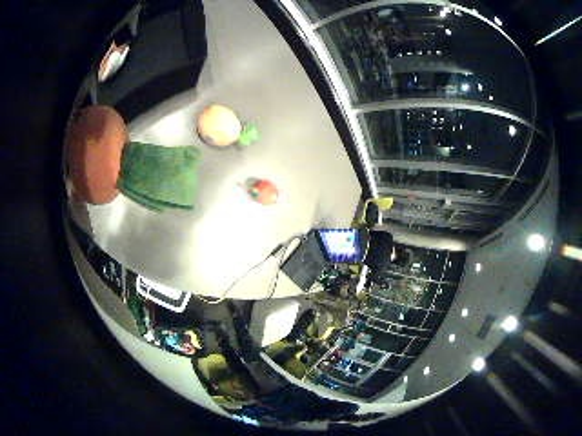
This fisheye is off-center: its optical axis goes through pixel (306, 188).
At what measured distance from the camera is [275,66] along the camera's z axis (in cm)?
40.0

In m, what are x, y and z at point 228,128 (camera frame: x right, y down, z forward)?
(-0.177, -0.120, 0.262)

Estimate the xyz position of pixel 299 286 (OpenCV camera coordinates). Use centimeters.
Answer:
(-5.0, 55.3, 61.5)

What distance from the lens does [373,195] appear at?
298.2 centimetres

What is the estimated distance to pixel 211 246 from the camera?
313 mm

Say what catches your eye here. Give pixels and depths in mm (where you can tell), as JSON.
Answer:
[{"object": "dark glass wall", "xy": [437, 118]}, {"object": "pale worktop", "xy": [271, 109], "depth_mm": 428}, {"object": "green tuft", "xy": [250, 133], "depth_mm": 324}]

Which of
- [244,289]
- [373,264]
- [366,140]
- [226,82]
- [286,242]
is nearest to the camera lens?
[226,82]

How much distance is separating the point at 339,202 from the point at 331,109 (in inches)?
72.49

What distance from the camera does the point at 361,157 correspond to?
2173 millimetres

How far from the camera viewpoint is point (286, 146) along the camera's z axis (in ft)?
1.634

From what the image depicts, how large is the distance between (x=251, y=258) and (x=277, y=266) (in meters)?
0.145

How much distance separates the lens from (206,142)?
0.289 metres

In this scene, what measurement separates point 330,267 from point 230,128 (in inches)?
37.62

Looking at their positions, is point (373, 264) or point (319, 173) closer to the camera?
point (319, 173)

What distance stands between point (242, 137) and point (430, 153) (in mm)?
4210

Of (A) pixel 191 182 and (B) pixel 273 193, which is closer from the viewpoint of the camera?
(A) pixel 191 182

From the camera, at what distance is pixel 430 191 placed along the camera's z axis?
2.460 meters

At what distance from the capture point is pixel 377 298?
3.521m
